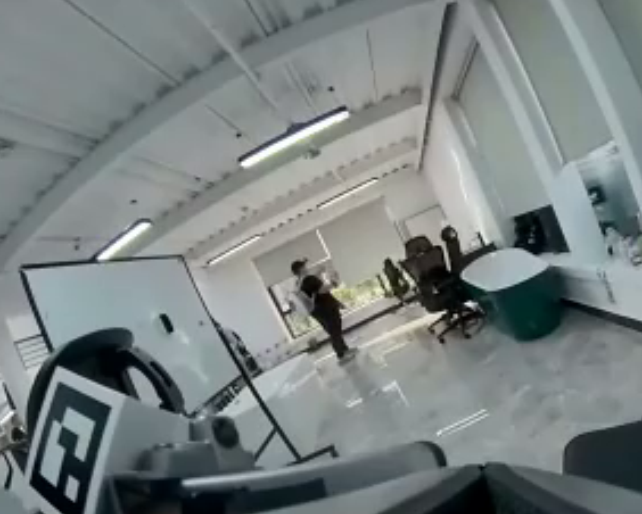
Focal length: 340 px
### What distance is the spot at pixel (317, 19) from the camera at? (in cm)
I'd say 246 centimeters.

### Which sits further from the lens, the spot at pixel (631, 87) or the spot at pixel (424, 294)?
the spot at pixel (424, 294)

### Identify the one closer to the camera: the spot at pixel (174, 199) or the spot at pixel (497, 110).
The spot at pixel (497, 110), by the look of it.

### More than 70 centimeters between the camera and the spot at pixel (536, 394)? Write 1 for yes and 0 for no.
1

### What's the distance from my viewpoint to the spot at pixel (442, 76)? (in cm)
About 349 centimeters.

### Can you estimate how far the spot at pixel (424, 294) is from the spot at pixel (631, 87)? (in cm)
Around 312 centimeters, point to point.

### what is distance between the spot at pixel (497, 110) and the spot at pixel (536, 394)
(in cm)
I get 259 centimeters.

